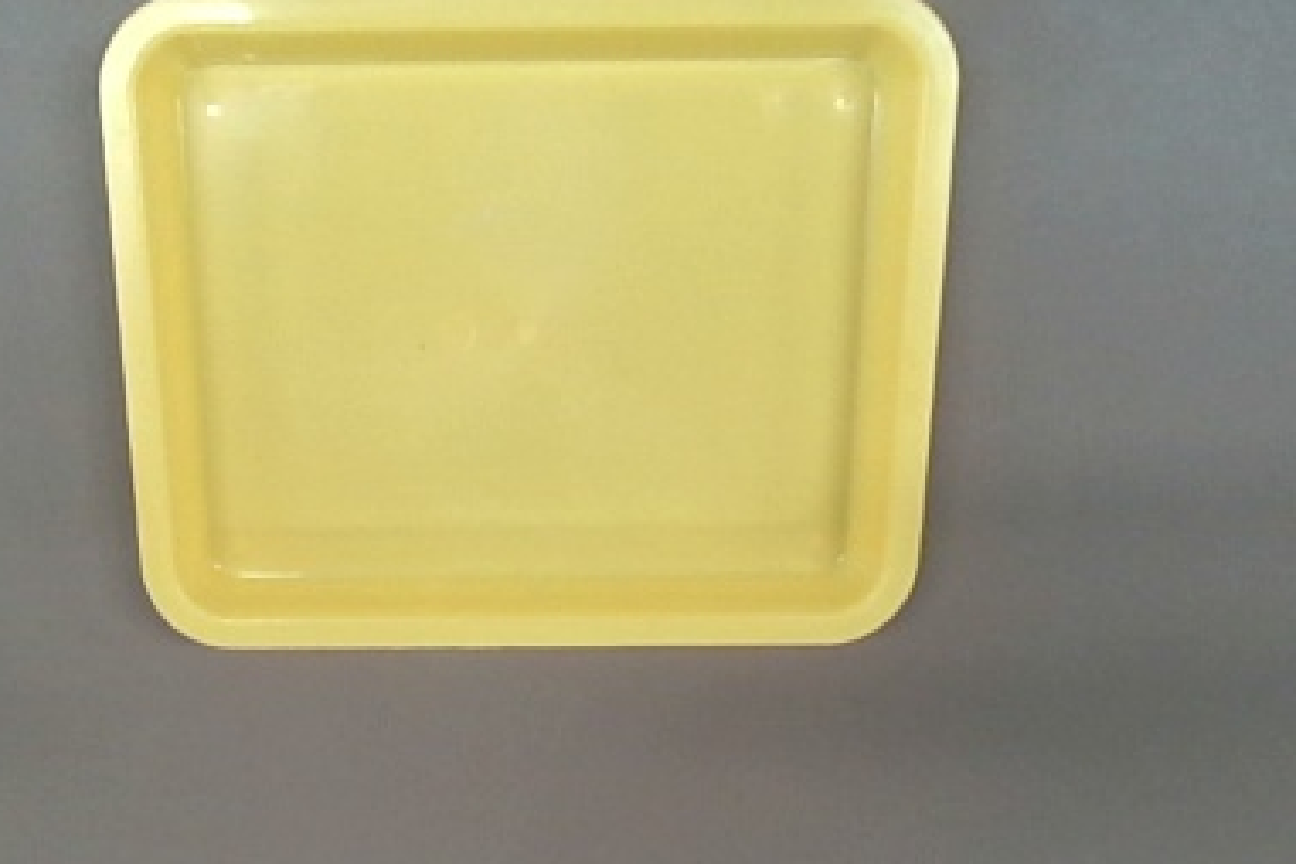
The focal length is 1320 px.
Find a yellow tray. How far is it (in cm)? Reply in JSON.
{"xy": [528, 301], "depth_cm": 55.7}
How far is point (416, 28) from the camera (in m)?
0.506
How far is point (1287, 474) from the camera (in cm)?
57.0
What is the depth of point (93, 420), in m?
0.576
